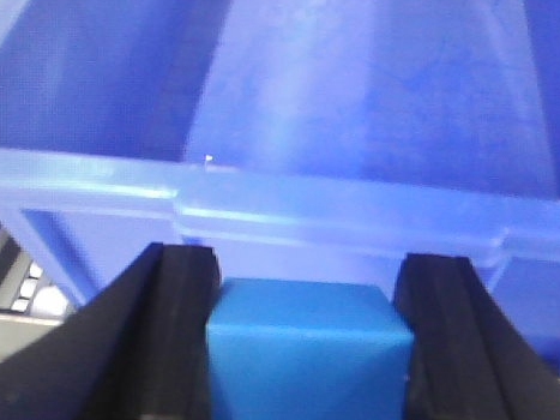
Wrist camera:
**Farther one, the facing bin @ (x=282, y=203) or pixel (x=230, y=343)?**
the facing bin @ (x=282, y=203)

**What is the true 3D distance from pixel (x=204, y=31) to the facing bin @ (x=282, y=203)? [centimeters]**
35.2 centimeters

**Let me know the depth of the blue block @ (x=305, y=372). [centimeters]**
9.9 centimeters

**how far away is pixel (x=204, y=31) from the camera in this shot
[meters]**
0.530 meters

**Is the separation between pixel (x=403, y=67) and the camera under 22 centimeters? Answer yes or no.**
no

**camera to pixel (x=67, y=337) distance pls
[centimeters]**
8.4 centimeters

